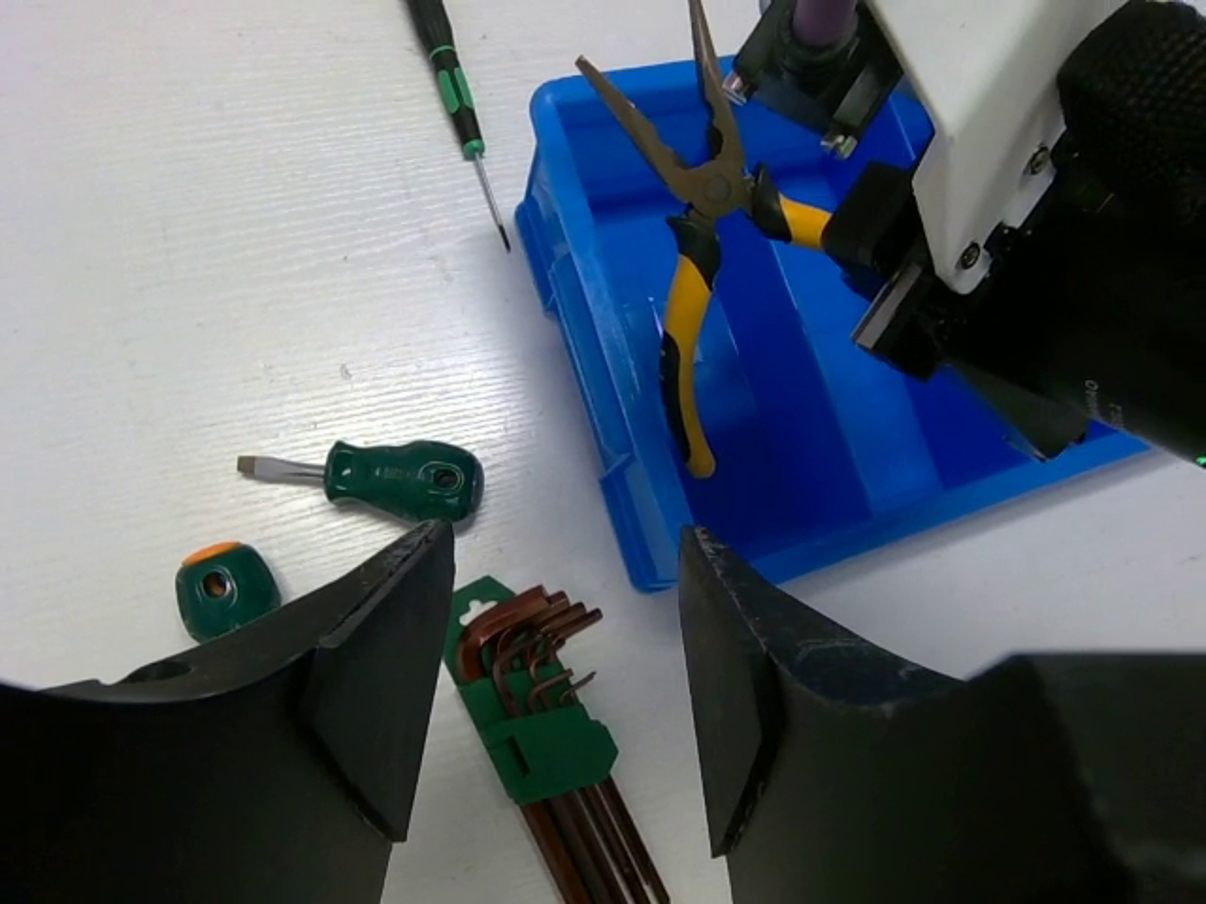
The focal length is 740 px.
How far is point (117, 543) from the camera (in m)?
0.28
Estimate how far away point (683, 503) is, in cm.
25.4
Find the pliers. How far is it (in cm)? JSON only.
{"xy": [718, 187], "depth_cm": 23.8}
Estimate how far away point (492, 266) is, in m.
0.34
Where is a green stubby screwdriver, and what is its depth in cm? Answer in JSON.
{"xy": [417, 481], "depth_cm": 28.5}
